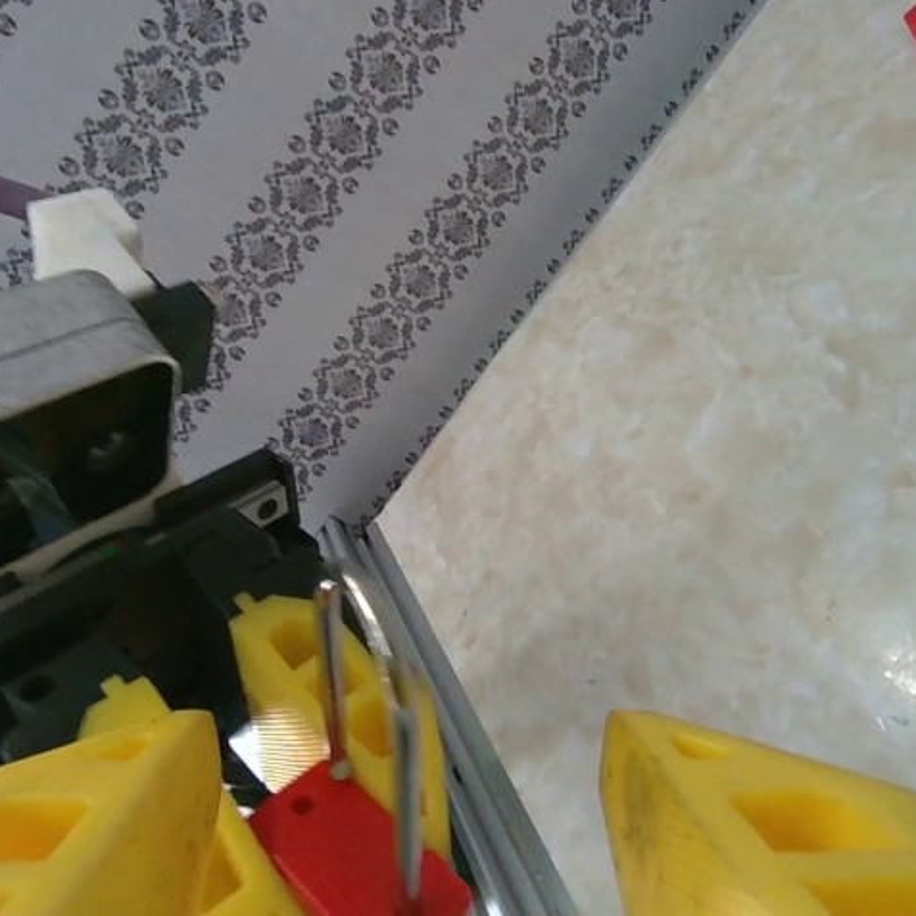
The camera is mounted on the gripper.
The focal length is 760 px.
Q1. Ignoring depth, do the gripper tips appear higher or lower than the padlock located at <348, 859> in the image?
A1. higher

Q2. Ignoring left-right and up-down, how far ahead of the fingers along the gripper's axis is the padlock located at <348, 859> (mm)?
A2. 16 millimeters

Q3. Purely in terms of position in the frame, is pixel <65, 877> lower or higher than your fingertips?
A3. lower

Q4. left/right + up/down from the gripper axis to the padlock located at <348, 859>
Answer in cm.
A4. left 1.0 centimeters, down 4.2 centimeters

